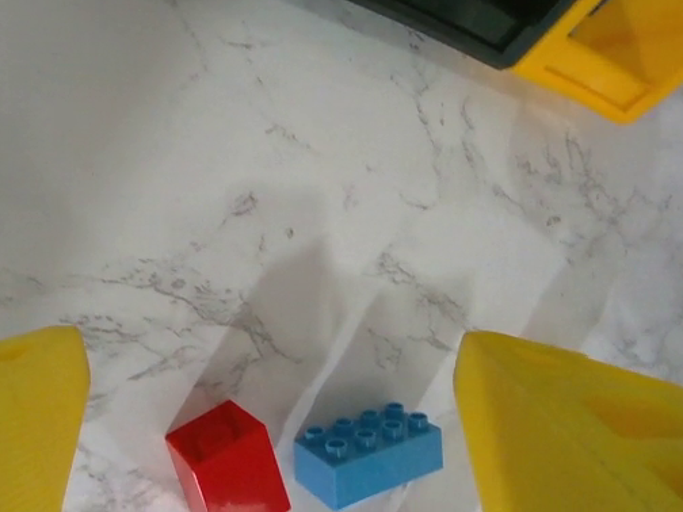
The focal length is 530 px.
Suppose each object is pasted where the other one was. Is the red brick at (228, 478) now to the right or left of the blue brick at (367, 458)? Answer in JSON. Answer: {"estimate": "right"}
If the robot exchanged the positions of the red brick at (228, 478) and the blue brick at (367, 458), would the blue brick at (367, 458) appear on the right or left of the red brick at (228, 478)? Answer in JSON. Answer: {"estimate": "left"}
